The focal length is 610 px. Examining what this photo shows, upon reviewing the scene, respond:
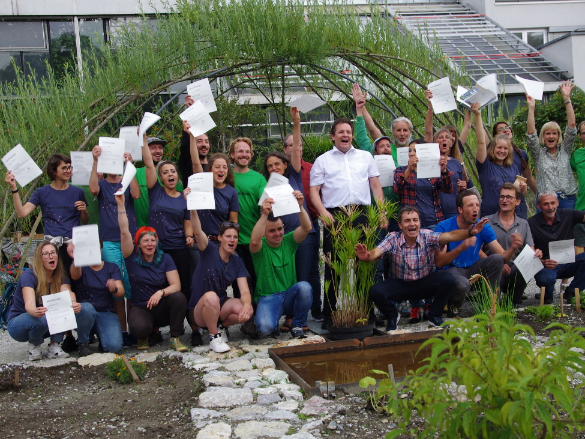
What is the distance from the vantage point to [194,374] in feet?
15.2

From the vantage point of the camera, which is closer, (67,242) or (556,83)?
(67,242)

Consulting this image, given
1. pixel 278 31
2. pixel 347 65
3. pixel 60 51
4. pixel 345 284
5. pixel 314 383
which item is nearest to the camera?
pixel 314 383

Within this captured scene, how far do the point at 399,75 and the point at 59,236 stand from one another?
514cm

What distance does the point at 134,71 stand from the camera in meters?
6.79

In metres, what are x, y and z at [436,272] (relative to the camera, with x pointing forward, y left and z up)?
(5.65, -1.33, -0.49)

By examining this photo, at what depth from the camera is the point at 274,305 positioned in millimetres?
5599

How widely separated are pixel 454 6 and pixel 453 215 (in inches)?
922

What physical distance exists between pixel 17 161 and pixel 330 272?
3.14 m

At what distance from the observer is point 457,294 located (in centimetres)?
573

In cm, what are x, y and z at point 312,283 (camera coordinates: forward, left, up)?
(628, -21, -66)

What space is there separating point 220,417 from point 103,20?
16.0 meters

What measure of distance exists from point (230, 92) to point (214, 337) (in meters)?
11.9

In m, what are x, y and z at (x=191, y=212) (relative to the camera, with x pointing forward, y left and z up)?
(5.41, 0.89, 0.06)

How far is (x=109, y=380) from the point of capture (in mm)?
4636

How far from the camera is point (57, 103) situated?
6.86 metres

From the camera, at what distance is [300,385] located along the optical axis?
13.7 ft

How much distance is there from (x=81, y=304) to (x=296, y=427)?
2666 mm

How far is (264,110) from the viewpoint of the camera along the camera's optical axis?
46.7 feet

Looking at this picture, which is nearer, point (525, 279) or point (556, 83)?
point (525, 279)

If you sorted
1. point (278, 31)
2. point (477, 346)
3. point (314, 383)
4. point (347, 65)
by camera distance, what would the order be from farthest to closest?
point (347, 65) → point (278, 31) → point (314, 383) → point (477, 346)

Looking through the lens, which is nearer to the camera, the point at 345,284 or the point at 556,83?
the point at 345,284

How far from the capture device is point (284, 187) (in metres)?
5.35
